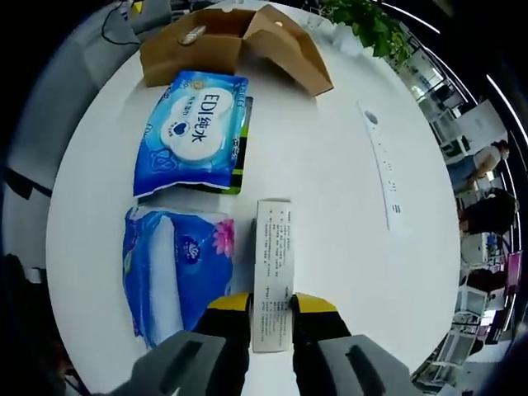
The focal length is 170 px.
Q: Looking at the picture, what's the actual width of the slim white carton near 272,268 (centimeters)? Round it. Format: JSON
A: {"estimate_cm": 3}
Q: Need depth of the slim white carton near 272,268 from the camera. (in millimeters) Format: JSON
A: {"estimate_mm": 122}
